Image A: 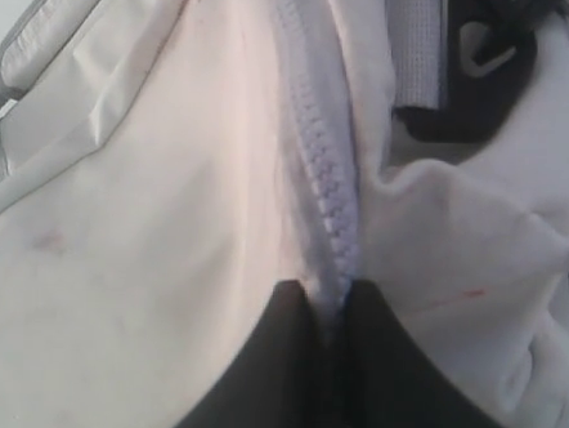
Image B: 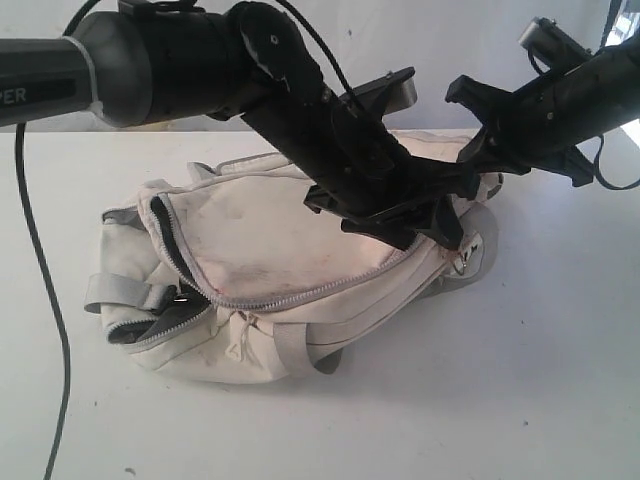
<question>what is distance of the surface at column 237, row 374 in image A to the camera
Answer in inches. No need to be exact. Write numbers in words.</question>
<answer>three inches</answer>
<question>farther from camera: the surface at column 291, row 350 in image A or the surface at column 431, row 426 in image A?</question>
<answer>the surface at column 291, row 350 in image A</answer>
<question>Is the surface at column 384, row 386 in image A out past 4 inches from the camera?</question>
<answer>no</answer>
